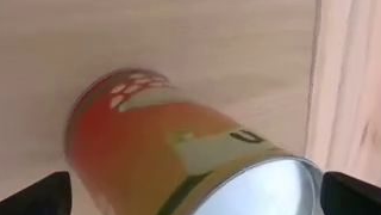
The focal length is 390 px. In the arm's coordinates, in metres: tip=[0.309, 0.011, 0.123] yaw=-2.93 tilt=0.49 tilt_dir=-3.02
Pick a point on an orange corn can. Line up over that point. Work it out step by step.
Orange corn can: at (181, 189)
Spot straight below the gripper: (189, 172)
Offset right in the picture ≈ -0.004 m
Offset up in the picture ≈ -0.003 m
Picture right, in the arm's axes = (cos(yaw), sin(yaw)) = (cos(-2.93), sin(-2.93)) = (-0.978, -0.210)
Picture up, in the arm's axes = (-sin(yaw), cos(yaw)) = (0.210, -0.978)
Move = offset right · picture right + offset up · picture up = -0.004 · (-0.978, -0.210) + (-0.003) · (0.210, -0.978) = (0.003, 0.004) m
Goal = tip + move = (0.309, 0.011) + (0.003, 0.004) = (0.312, 0.015) m
Distance to move = √(0.003² + 0.004²) = 0.005 m
Lined up to begin with (within 0.02 m)? 0.005 < 0.02, so yes
